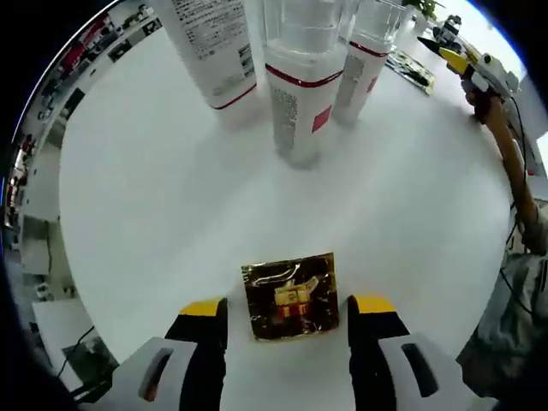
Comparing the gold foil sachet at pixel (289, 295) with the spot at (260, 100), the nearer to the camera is the gold foil sachet at pixel (289, 295).
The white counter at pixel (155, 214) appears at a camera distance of 13.3 cm.
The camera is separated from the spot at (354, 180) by 13.4 cm.
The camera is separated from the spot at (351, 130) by 14.2 cm.
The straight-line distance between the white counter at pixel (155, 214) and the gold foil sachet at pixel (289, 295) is 13.1 cm.
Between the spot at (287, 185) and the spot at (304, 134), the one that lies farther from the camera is the spot at (287, 185).
